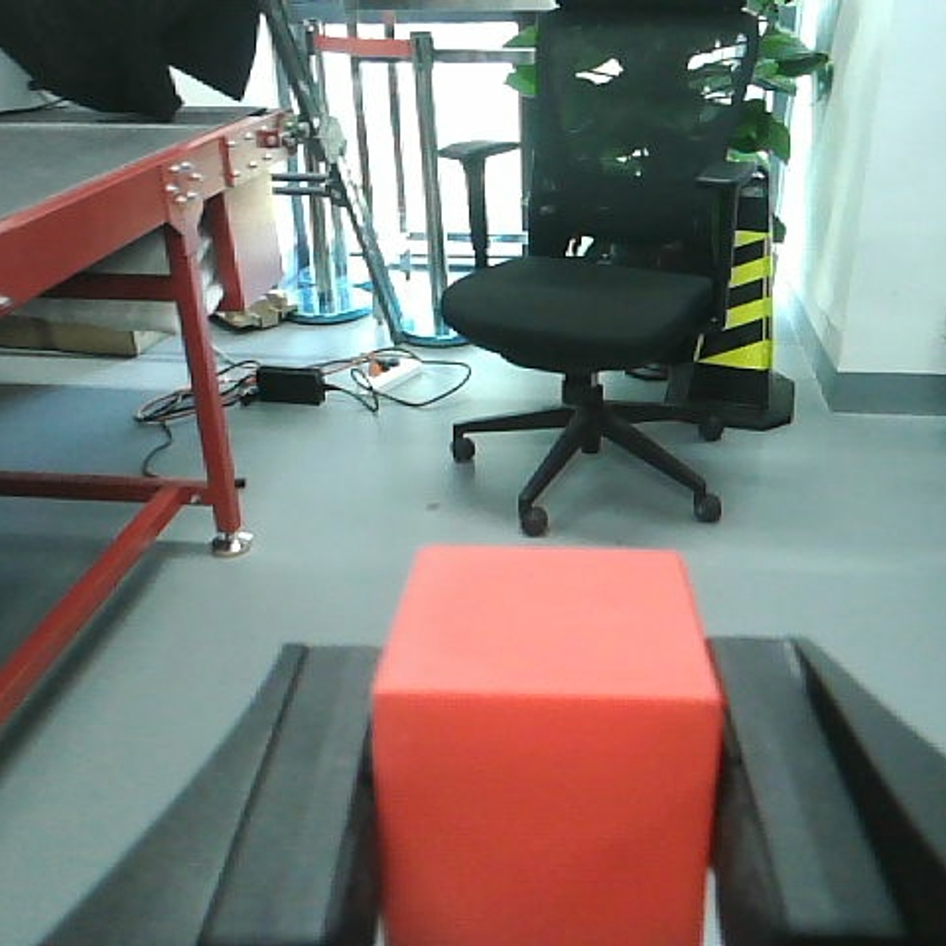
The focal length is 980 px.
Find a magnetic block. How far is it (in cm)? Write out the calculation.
Position in the image: (548, 700)
Endpoints: (373, 746), (720, 746)
Size in pixels = 720 − 373 = 347 px
Actual size ≈ 3.0 cm
Distance = focal length × actual size / size in pixels = 980 × 3.0 / 347 = 8.5 cm
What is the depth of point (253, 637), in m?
1.666
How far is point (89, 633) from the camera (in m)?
1.689
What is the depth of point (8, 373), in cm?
276.5
